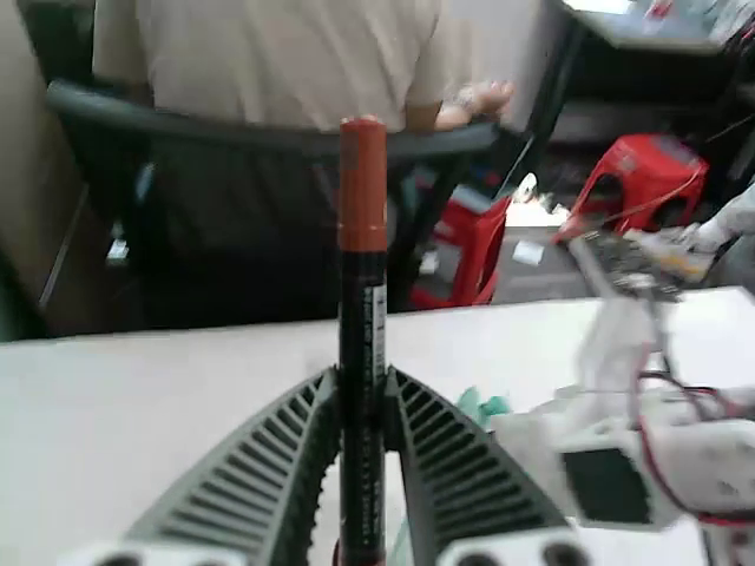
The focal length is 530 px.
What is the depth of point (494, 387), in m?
0.509
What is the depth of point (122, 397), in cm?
48.7
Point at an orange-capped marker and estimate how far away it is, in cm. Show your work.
Position in the image: (360, 254)
Edge pixels: (340, 341), (385, 341)
Apparent size = 385 - 340 = 45 px
Physical size ≈ 1.1 cm
Distance from the camera = focal length * physical size / apparent size = 530 * 1.1 / 45 = 13.0 cm
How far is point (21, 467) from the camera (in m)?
0.437
